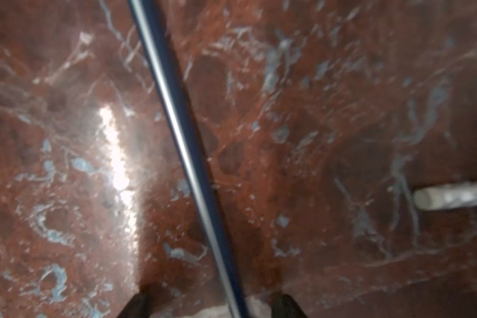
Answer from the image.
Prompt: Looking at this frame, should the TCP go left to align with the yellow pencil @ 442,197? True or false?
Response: False

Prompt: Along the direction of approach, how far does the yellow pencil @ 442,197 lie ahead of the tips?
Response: 0.6 cm

